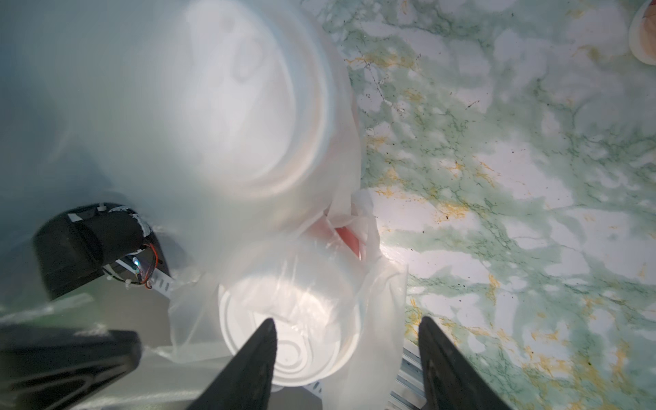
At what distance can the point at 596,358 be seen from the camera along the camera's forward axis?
0.29 meters

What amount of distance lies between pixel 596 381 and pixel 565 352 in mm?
57

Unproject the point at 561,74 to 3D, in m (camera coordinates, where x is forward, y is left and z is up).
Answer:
(0.228, -0.220, 0.118)

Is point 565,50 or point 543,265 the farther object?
point 543,265

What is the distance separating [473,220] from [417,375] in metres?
0.23

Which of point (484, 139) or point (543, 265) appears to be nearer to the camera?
point (484, 139)

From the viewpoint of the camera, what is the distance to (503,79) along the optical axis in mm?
236

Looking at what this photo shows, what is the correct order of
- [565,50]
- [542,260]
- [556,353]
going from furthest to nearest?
[556,353] → [542,260] → [565,50]

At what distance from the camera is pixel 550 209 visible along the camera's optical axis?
0.26 metres

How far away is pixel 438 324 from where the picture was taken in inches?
12.11

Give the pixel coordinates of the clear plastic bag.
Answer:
(384, 281)

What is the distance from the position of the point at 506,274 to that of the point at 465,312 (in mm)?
67

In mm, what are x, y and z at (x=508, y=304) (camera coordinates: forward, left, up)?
(288, -210, -121)

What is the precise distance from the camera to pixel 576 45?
0.22 m

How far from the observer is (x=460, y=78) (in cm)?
24.2

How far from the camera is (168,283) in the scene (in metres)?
0.35

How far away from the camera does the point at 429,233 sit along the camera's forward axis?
0.28 metres

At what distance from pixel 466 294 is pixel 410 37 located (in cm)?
29.1
